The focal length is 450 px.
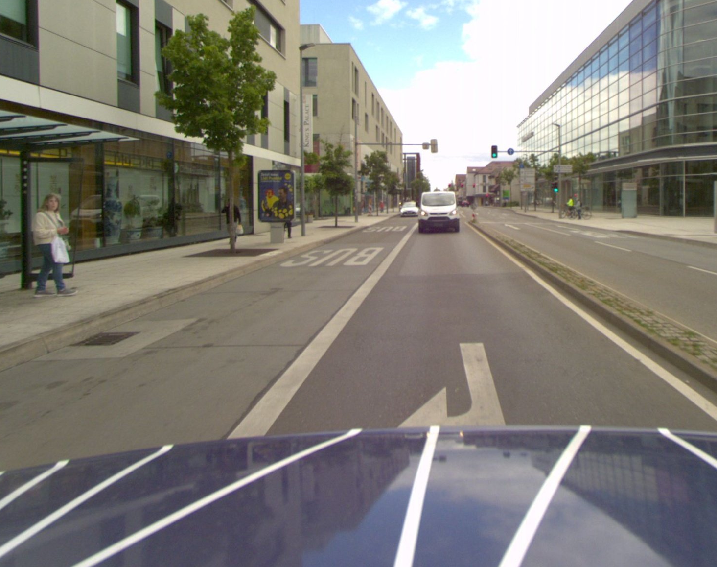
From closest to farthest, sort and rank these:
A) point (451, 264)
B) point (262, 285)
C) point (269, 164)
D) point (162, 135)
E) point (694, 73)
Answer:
point (262, 285), point (451, 264), point (162, 135), point (269, 164), point (694, 73)

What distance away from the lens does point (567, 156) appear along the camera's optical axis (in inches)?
1433

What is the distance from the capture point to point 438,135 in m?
31.0

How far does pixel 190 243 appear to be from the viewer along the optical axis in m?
16.2

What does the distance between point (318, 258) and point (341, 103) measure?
31514 millimetres

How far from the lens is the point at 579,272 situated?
766 cm

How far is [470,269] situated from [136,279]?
22.3 feet

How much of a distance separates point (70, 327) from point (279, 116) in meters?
19.0

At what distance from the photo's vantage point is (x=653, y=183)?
65.5m

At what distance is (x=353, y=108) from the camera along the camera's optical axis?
135 ft

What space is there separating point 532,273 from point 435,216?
39.7ft

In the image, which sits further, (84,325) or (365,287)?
(365,287)

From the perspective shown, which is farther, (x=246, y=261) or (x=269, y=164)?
(x=269, y=164)

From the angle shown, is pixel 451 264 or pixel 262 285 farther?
pixel 451 264

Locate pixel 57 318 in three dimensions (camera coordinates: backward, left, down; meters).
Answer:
(-7.10, 4.01, 0.38)

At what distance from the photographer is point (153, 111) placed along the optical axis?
45.0ft

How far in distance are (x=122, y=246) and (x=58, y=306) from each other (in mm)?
7421

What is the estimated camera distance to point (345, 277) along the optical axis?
10148mm

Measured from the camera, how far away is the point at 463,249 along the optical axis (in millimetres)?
12599

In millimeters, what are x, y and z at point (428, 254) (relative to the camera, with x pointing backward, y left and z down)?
(-13278, -2167, -867)

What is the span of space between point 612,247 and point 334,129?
3347cm

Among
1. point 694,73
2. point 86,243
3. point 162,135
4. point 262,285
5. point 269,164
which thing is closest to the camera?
point 262,285

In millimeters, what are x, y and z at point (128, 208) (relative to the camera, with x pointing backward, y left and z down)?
(-13942, 6419, -2266)
